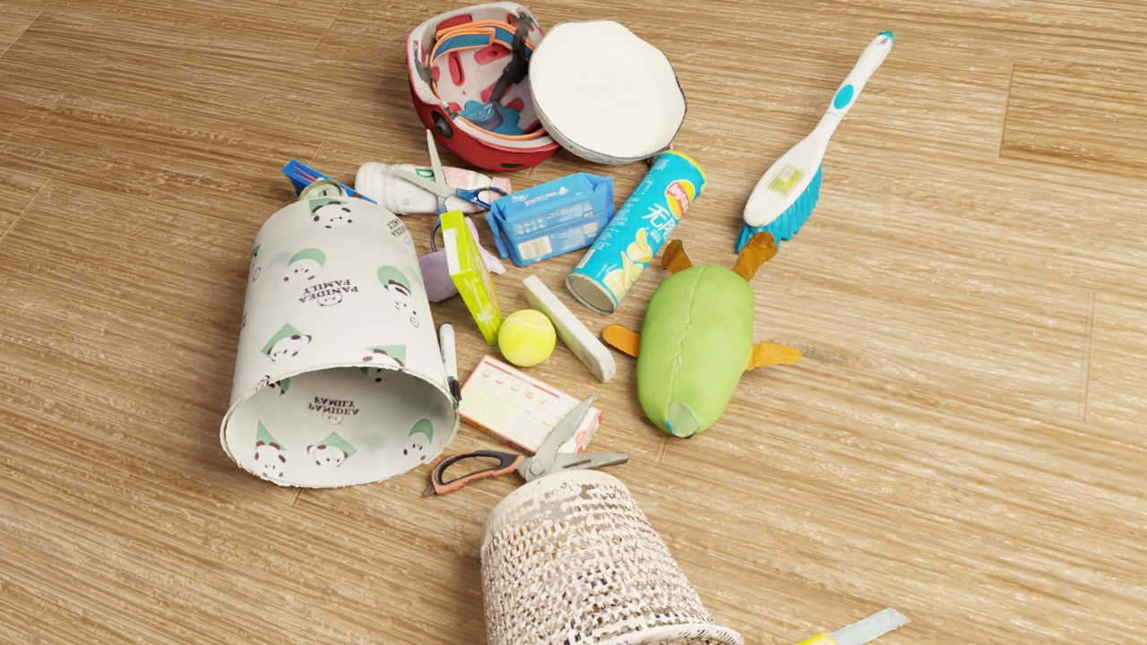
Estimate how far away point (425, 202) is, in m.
1.037
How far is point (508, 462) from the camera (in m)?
0.853
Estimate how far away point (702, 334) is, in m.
0.849
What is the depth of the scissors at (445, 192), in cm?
103.1
